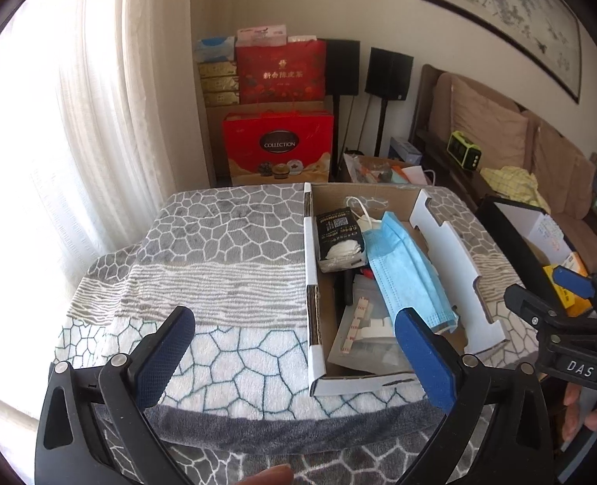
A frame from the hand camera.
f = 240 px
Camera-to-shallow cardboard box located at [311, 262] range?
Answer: 21.1 cm from the camera.
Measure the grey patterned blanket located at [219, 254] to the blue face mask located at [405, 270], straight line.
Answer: 22.7 cm
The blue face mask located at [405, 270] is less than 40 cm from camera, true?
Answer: yes
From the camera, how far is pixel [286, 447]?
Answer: It's roughly 14.3 cm from the lens.
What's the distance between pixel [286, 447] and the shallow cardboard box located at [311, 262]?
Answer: 16.6 cm
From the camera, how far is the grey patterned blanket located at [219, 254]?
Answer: It's roughly 30.5 cm from the lens.
